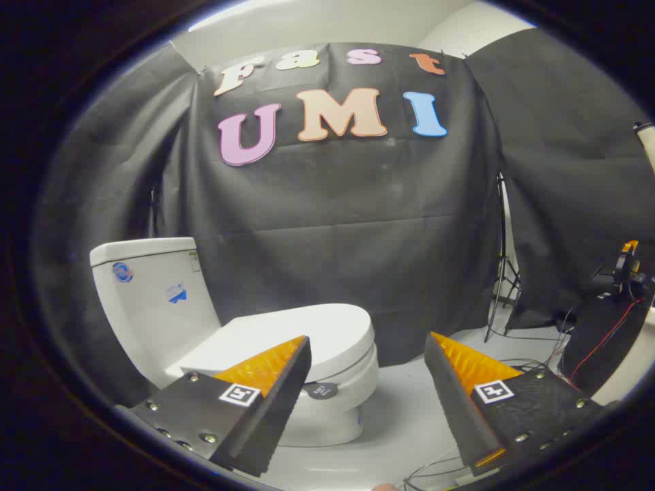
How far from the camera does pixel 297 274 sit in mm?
883

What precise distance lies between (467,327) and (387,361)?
0.472 metres

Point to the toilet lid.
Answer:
(329,327)

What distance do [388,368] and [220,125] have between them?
5.062ft

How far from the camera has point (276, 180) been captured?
2.856ft

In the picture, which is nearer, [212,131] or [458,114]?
[458,114]

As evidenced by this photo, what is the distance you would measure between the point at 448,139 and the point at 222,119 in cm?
107.9

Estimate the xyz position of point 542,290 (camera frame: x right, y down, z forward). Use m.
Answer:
(1.019, 0.248, 0.686)

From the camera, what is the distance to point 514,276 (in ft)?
2.973

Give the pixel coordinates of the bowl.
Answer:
(338,392)

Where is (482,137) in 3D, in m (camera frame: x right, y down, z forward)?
(0.670, -0.594, 0.731)

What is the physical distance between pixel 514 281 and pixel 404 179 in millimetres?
882

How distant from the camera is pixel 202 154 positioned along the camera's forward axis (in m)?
0.887

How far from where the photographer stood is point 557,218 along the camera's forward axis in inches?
22.69

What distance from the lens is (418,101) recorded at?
2.509 ft

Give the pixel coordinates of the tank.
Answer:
(150,300)

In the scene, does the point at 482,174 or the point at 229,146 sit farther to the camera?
the point at 229,146

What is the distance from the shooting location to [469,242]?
790 mm

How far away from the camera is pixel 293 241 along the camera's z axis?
87.7 cm
